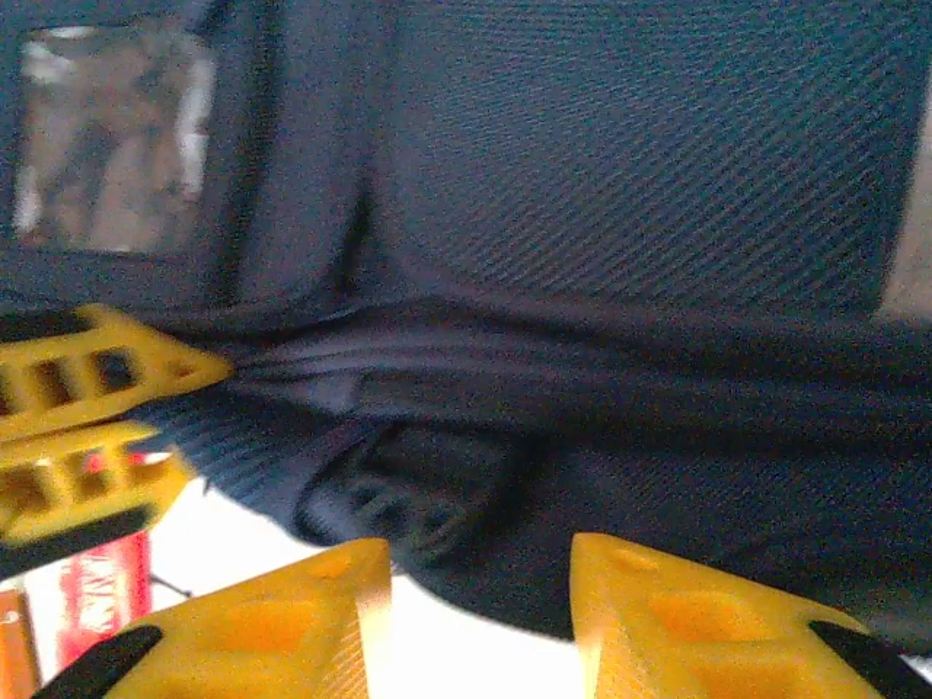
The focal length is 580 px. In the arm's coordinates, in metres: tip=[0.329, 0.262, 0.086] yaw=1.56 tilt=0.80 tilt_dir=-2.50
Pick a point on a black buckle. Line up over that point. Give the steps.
Black buckle: at (423, 487)
Where the gripper would land: (532, 547)
Error right in the picture: about -0.021 m
Error up in the picture: about 0.011 m
Picture right, in the arm's axes = (cos(yaw), sin(yaw)) = (cos(1.56), sin(1.56)) = (0.011, 1.000)
Picture up, in the arm's axes = (-sin(yaw), cos(yaw)) = (-1.000, 0.011)
Move = error right * picture right + error up * picture up = -0.021 * (0.011, 1.000) + 0.011 * (-1.000, 0.011) = (-0.011, -0.021) m
New position = tip + move = (0.329, 0.262) + (-0.011, -0.021) = (0.318, 0.241) m
Distance to move = sqrt((-0.011)^2 + (-0.021)^2) = 0.024 m
Lined up before the move (within 0.02 m)? 0.024 >= 0.02, so no
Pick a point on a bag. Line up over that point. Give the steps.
Bag: at (657, 175)
Where the gripper would land: (532, 547)
Error right in the picture: about 0.028 m
Error up in the picture: about 0.066 m
Picture right, in the arm's axes = (cos(yaw), sin(yaw)) = (cos(1.56), sin(1.56)) = (0.011, 1.000)
Picture up, in the arm's axes = (-sin(yaw), cos(yaw)) = (-1.000, 0.011)
Move = error right * picture right + error up * picture up = 0.028 * (0.011, 1.000) + 0.066 * (-1.000, 0.011) = (-0.066, 0.029) m
New position = tip + move = (0.329, 0.262) + (-0.066, 0.029) = (0.263, 0.291) m
Distance to move = sqrt((-0.066)^2 + 0.029^2) = 0.072 m
Lined up before the move (within 0.02 m)? 0.072 >= 0.02, so no
